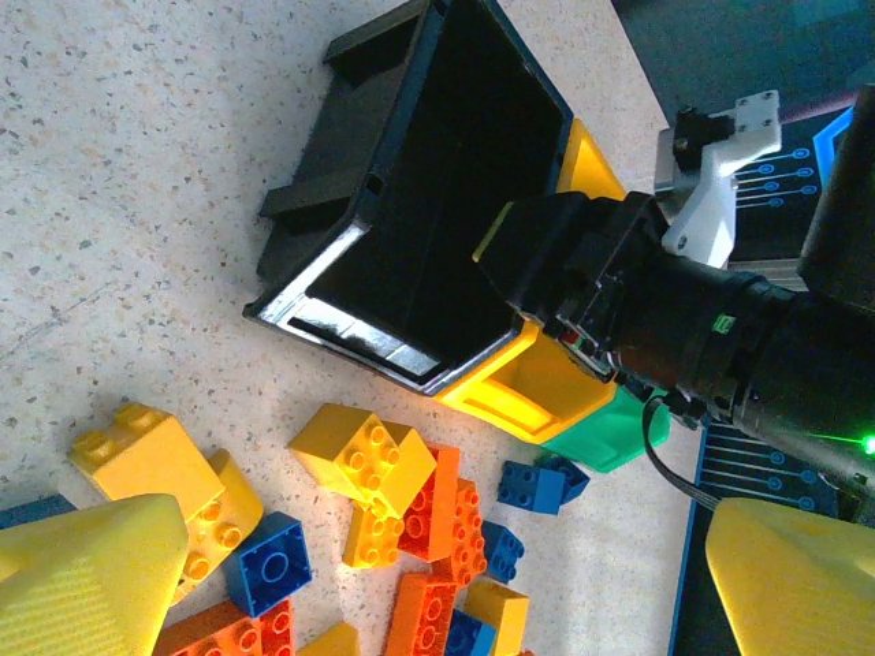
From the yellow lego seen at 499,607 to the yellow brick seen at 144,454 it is 26.9 cm.
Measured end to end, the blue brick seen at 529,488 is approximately 4.7 cm.
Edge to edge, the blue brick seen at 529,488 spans 3.0 cm.
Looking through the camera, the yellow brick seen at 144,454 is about 18.6 cm away.
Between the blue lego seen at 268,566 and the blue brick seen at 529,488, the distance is 20.4 cm.
